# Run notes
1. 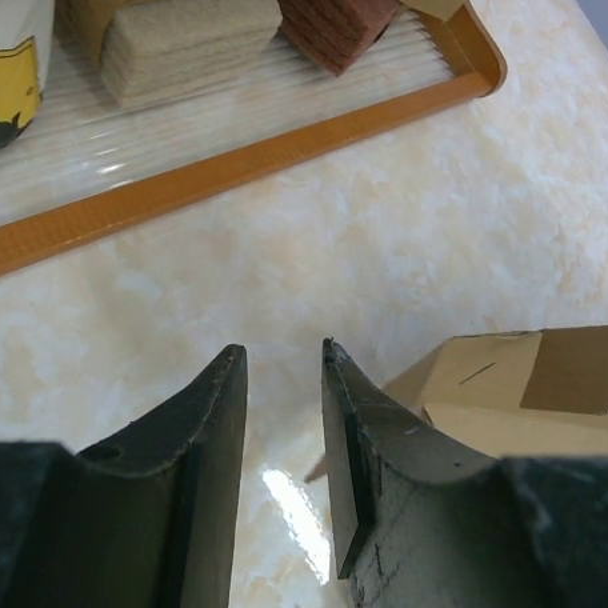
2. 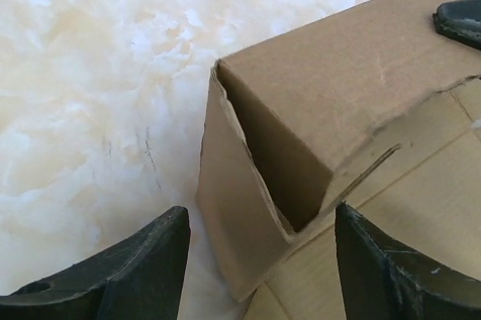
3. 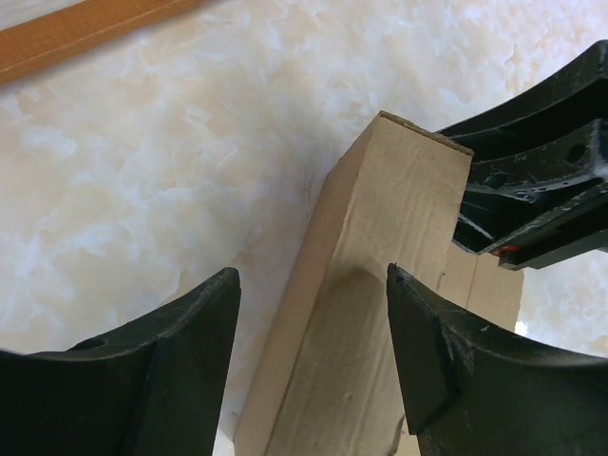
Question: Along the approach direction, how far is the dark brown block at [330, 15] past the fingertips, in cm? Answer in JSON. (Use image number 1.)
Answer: {"value_cm": 26.4}

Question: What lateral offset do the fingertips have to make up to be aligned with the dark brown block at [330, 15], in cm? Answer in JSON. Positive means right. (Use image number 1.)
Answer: {"right_cm": 3.0}

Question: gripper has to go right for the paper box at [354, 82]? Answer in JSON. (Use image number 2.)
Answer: {"value": true}

